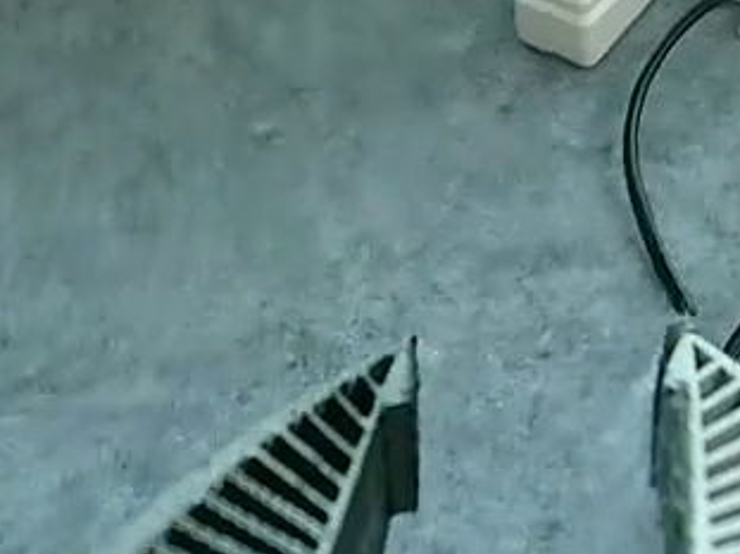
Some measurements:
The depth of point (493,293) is 28 cm.
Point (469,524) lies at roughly 25 cm from the camera.
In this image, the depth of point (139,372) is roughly 29 cm.
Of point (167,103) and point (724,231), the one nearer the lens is point (724,231).
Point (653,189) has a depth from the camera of 29 cm.
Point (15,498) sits 27 cm from the camera.
